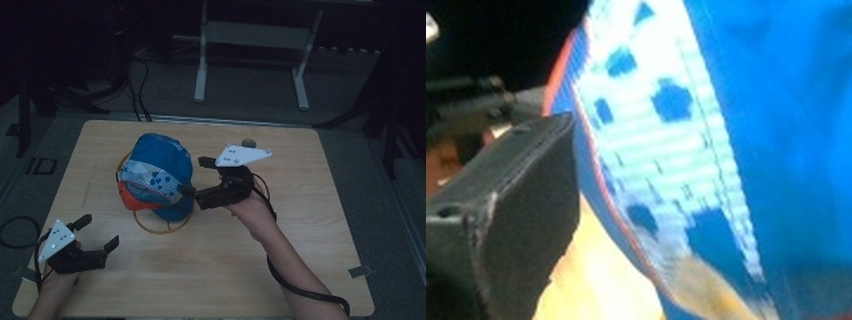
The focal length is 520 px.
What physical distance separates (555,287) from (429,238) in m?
0.307

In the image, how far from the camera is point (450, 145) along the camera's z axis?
0.356m

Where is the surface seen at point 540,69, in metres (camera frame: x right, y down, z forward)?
(-0.223, -0.213, 1.246)

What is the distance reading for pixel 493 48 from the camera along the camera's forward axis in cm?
117.6

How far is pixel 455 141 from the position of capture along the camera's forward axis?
0.356m

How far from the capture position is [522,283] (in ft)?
0.264

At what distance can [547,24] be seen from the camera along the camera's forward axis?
1.175 m

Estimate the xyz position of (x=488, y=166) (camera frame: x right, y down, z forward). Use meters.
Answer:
(-0.022, 0.001, 0.081)

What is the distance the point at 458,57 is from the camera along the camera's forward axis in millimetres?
1169

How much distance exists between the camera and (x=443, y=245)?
69 mm

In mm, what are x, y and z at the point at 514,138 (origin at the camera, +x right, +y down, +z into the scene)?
(-20, -4, 91)

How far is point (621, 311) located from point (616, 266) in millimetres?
35

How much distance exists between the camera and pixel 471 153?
1.192 ft

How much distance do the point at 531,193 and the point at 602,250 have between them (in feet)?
1.004

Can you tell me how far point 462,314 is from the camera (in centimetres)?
7.3
